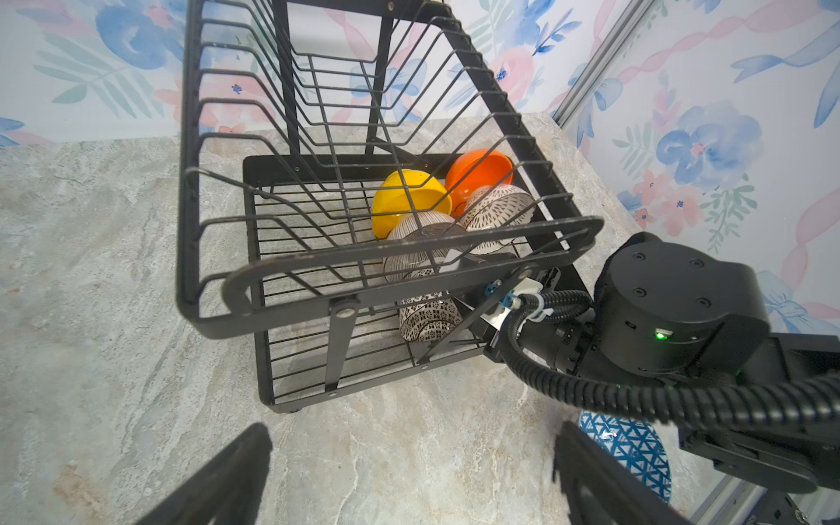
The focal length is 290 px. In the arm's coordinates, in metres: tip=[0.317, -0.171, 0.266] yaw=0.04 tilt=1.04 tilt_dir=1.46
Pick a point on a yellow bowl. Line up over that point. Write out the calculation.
Yellow bowl: pixel (389, 199)
Spot straight below the gripper: (349, 458)
Error right in the image ~ 0.015 m
Error up in the image ~ 0.250 m
Image right, in the arm's axes = (cos(yaw), sin(yaw)) = (cos(0.04), sin(0.04)) = (0.999, 0.040)
Image up, in the arm's axes = (-sin(yaw), cos(yaw)) = (-0.040, 0.999)
Move = error right * image right + error up * image up = 0.015 * (0.999, 0.040) + 0.250 * (-0.040, 0.999) = (0.005, 0.250) m
Target = tip + move = (0.317, -0.171) + (0.005, 0.250) = (0.322, 0.079) m
Distance to move = sqrt(0.005**2 + 0.250**2) = 0.250 m
Lined up before moving (within 0.02 m)? 0.250 >= 0.02, so no
